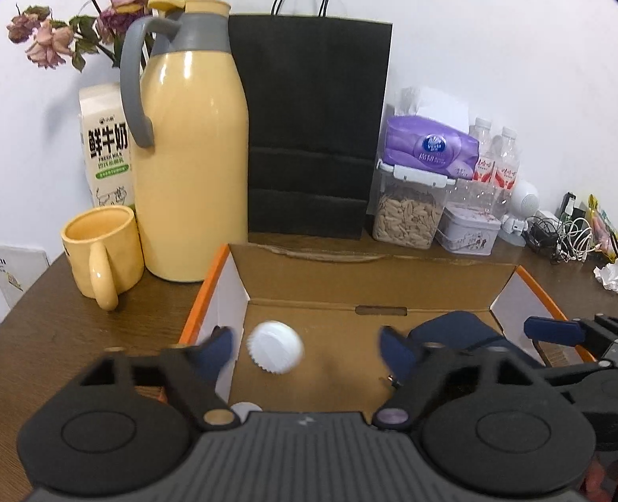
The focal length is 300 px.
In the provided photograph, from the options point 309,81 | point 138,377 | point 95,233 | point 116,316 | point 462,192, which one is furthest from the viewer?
point 462,192

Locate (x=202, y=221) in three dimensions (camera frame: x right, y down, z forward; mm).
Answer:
(-111, -31, 293)

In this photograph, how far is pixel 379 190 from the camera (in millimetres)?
431

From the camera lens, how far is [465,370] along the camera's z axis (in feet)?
0.26

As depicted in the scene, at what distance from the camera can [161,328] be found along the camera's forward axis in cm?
25.4

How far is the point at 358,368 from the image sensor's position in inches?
9.47

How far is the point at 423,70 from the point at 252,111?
30.7cm

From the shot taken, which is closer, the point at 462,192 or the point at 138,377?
the point at 138,377

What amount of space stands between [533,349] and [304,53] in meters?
0.45

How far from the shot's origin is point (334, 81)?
0.34 metres

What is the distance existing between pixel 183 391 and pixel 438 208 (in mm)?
415

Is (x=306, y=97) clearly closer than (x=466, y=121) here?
Yes

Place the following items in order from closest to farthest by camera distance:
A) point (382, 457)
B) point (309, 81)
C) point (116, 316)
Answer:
point (382, 457), point (116, 316), point (309, 81)

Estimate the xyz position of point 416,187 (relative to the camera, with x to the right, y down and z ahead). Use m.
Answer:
(0.152, -0.090, 0.394)

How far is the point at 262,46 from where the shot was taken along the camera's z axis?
0.33m

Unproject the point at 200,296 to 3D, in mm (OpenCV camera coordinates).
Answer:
(-75, 31, 195)

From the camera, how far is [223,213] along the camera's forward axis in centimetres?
30.7

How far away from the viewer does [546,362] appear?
21.0 centimetres

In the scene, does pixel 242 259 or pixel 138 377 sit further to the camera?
pixel 242 259

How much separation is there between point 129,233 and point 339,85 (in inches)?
12.38

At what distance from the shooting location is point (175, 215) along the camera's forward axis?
27.9cm

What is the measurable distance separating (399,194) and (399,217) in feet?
0.12

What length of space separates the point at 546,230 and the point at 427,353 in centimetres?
62.8
